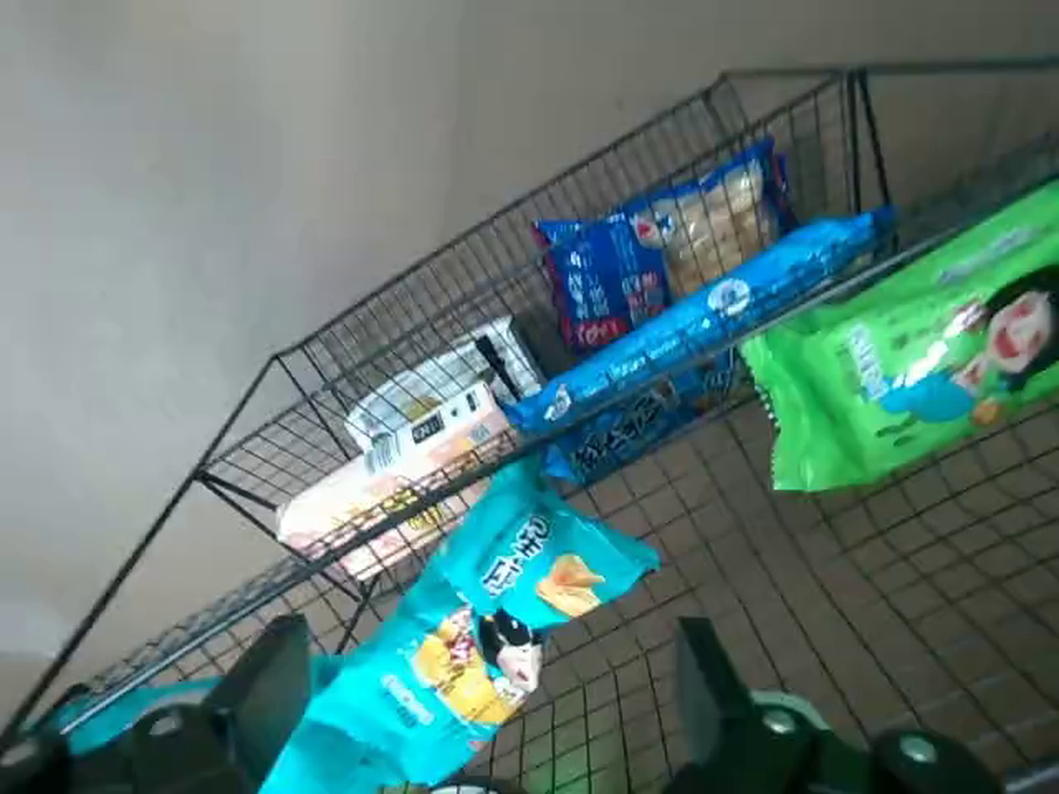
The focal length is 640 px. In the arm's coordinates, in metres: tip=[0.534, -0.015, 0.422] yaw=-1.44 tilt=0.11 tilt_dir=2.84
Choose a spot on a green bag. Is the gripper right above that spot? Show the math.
Green bag: pixel (927, 364)
Going straight down, the gripper lands at: (505, 573)
Offset right in the image ≈ 0.109 m
Offset up in the image ≈ 0.059 m
Image right, in the arm's axes = (cos(yaw), sin(yaw)) = (cos(-1.44), sin(-1.44)) = (0.130, -0.991)
Image up, in the arm's axes = (-sin(yaw), cos(yaw)) = (0.991, 0.130)
Move = offset right · image right + offset up · image up = 0.109 · (0.130, -0.991) + 0.059 · (0.991, 0.130) = (0.073, -0.100) m
Goal = tip + move = (0.534, -0.015) + (0.073, -0.100) = (0.607, -0.115) m
Length of the move = √(0.073² + (-0.100)²) = 0.124 m
Lined up (within 0.02 m)? 0.124 ≥ 0.02, so no
